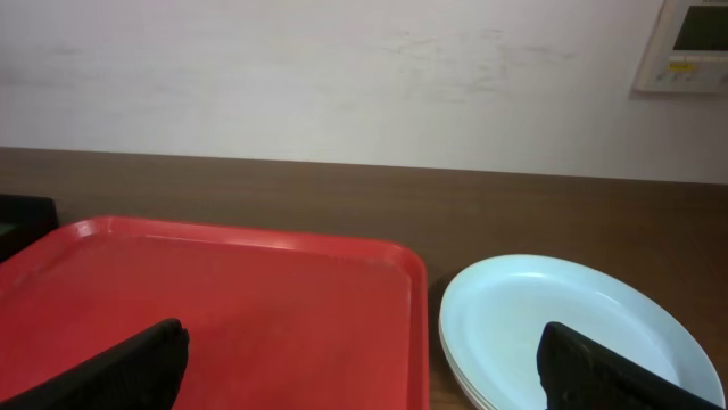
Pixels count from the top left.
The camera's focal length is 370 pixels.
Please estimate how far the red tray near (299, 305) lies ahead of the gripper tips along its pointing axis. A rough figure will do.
Around 19 cm to go.
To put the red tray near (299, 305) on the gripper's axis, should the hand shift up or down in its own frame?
The gripper should go down.
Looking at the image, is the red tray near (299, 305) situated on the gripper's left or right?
That's left.
